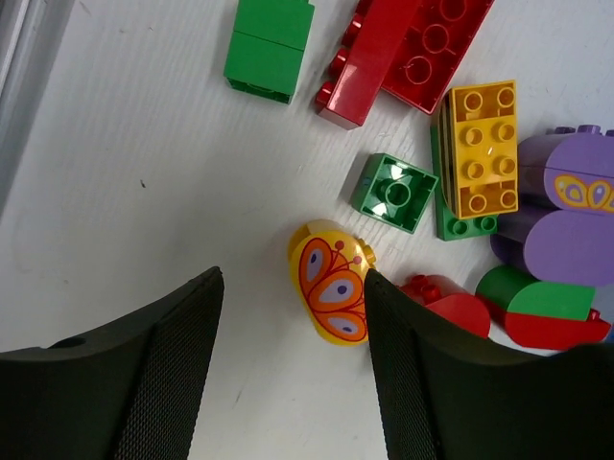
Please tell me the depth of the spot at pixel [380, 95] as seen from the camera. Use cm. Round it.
about 20 centimeters
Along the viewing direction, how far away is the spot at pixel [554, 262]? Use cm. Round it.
about 19 centimeters
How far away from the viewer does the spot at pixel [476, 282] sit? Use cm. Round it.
about 23 centimeters
